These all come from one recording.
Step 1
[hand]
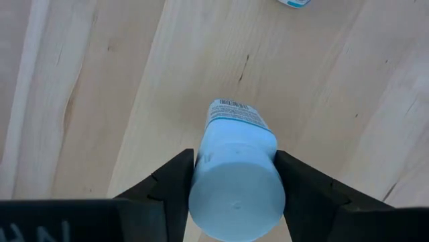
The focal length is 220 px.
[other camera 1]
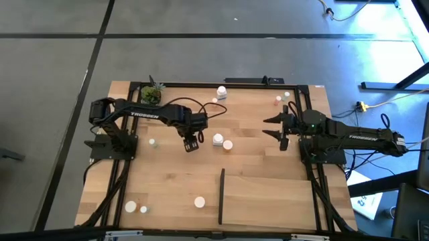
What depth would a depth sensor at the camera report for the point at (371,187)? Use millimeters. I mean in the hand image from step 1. 194
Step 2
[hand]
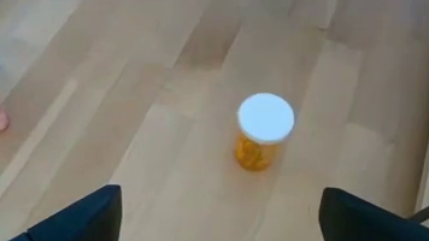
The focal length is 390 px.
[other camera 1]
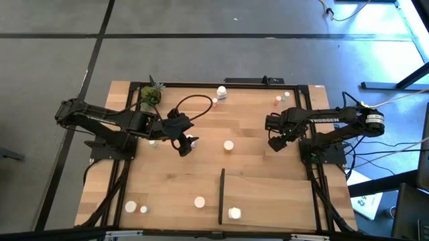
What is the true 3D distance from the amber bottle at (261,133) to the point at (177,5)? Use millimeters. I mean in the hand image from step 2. 233
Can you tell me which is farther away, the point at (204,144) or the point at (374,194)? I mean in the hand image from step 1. point at (374,194)
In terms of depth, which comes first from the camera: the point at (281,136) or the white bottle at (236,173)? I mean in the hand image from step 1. white bottle at (236,173)
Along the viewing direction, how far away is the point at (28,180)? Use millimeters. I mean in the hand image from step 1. 193
